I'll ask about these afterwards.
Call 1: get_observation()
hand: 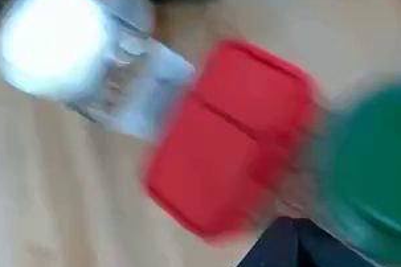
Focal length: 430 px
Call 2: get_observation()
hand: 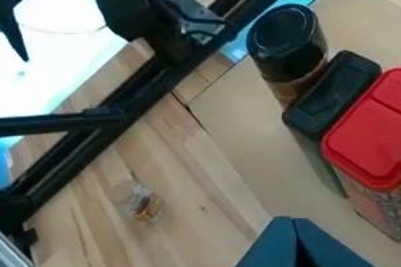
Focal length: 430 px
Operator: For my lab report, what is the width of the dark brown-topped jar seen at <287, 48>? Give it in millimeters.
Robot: 40 mm
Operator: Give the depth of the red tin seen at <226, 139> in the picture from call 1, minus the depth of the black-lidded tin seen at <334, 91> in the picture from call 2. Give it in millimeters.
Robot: -104 mm
